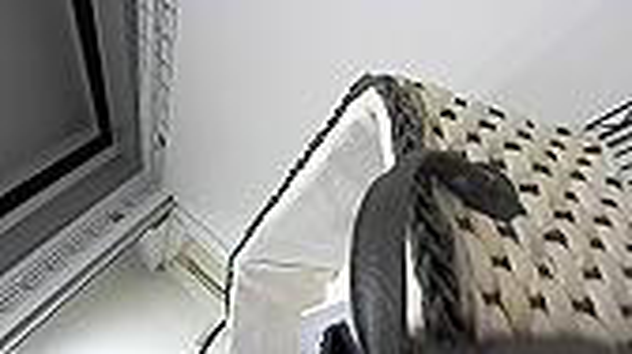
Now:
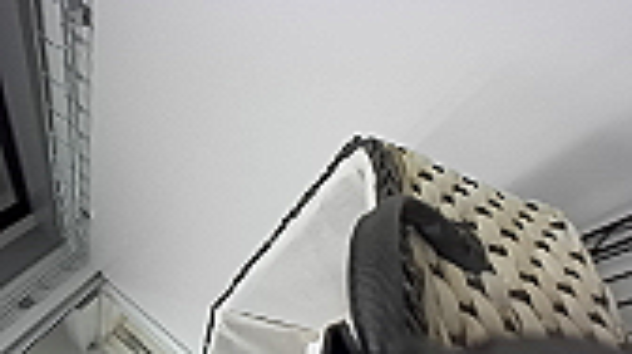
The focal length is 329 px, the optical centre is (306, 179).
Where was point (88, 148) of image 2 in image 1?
[170, 76]
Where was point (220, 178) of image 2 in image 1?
[291, 93]
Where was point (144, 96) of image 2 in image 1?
[227, 20]
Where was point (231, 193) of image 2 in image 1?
[300, 106]
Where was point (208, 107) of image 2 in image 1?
[286, 25]
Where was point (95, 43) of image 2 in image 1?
out of view
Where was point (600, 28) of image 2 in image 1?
out of view
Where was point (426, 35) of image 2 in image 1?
out of view
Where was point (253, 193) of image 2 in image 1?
[321, 104]
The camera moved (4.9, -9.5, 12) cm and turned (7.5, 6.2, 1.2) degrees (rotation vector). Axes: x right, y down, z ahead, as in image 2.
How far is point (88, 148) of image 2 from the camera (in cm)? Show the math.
In image 1: (170, 76)
Lens distortion: small
With the camera's turn undone = (170, 76) rotated by (-7.5, -6.2, -1.2) degrees = (130, 121)
Shift in x = 130 - 88 = 42 px
Pixels from centre = 130 - 306 = -176 px
Depth = (focal length · move right - pixels from centre · move ahead) / shift = (329 · 4.9 - (-176) · 12) / 42 = (1612.1 - (-2112)) / 42 = 3724.1 / 42 = 88.7 cm
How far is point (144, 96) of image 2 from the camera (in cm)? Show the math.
In image 1: (227, 20)
Lens distortion: small
With the camera's turn undone = (227, 20) rotated by (-7.5, -6.2, -1.2) degrees = (191, 68)
Shift in x = 191 - 144 = 47 px
Pixels from centre = 191 - 306 = -115 px
Depth = (focal length · move right - pixels from centre · move ahead) / shift = (329 · 4.9 - (-115) · 12) / 47 = (1612.1 - (-1380)) / 47 = 2992.1 / 47 = 63.7 cm
